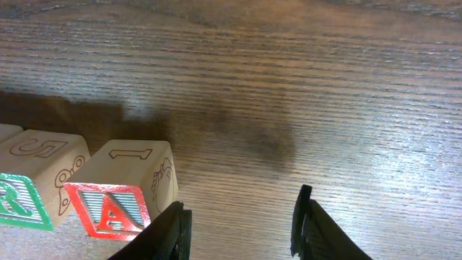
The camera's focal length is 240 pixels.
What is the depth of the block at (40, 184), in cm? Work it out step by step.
Actual size ≈ 4.1 cm
Opposite edges: (36, 227), (46, 132)
Size in the image = √((46 - 36)² + (227 - 132)²) = 96 px
Depth = focal length × actual size / size in the image = 240 × 4.1 / 96 = 10.2 cm
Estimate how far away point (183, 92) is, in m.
0.094
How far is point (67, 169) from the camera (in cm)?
10.0
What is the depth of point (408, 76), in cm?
8.2
